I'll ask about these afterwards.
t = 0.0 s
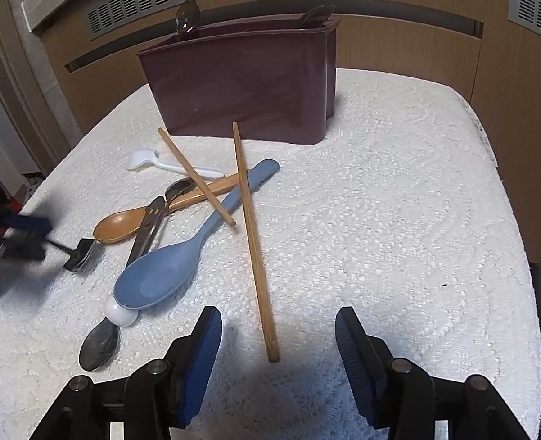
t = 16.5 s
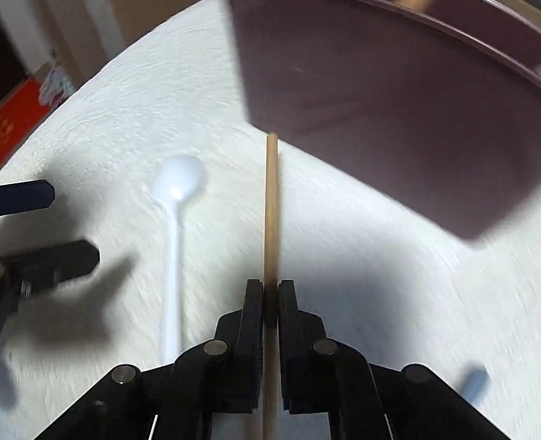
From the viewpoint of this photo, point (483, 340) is 12 cm away.
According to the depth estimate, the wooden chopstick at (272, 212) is 16 cm from the camera.
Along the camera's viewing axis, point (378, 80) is 10 cm out.
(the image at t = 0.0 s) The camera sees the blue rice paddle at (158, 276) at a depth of 15 cm.
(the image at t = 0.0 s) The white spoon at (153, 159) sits 25 cm from the camera.
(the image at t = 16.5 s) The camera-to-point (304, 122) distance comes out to 15 cm.
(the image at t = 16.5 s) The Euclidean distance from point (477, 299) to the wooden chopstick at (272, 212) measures 12 cm.
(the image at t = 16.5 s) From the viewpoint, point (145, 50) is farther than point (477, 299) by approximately 13 cm.
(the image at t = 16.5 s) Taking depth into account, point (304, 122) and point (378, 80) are 6 cm apart.
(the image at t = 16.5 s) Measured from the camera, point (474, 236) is 13 cm away.
